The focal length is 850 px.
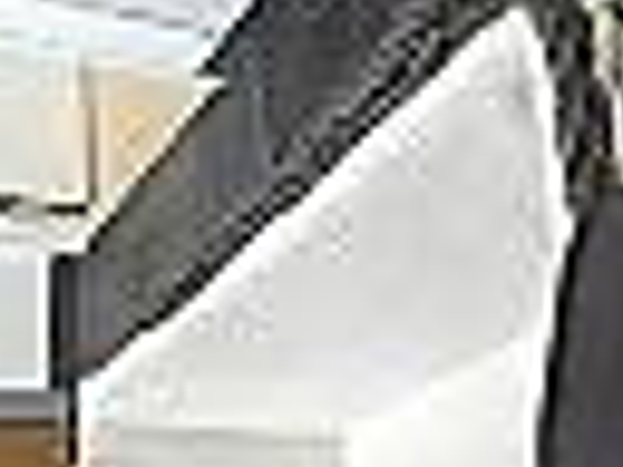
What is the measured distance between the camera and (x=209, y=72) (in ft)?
8.205

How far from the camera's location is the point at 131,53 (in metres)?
2.336

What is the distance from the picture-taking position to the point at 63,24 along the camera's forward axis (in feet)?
7.201

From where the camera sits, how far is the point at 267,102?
2286mm

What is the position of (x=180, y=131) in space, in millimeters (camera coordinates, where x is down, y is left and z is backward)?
(-337, 416, -2855)

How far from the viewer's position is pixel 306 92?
2092 mm

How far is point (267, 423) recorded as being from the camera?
437mm

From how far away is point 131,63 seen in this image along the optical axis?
2.372 metres

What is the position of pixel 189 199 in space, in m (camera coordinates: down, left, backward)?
(-0.109, 0.364, -2.717)

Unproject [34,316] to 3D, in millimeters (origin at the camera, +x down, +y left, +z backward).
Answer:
(318, 1065, -3569)

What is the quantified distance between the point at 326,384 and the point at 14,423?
137.9cm

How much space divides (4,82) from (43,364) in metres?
1.121

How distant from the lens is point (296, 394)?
41.0cm

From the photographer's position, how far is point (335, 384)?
1.303 feet
